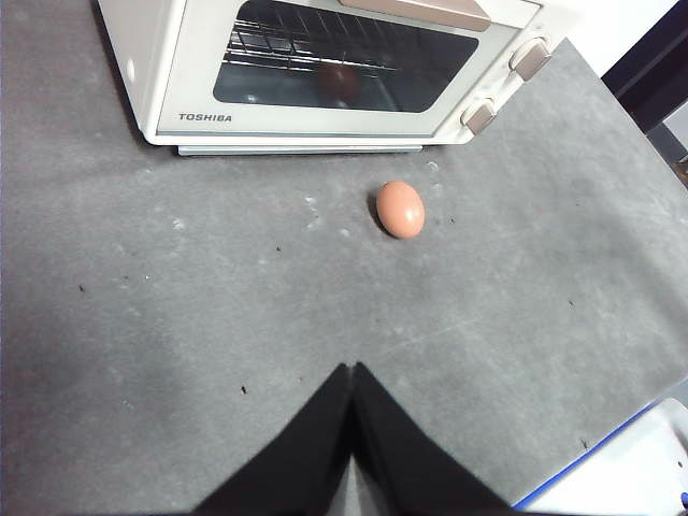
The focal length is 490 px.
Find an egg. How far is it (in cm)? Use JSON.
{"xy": [400, 204], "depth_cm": 46.9}
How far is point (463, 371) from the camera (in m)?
0.434
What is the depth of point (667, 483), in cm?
47.4
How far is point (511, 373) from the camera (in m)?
0.459
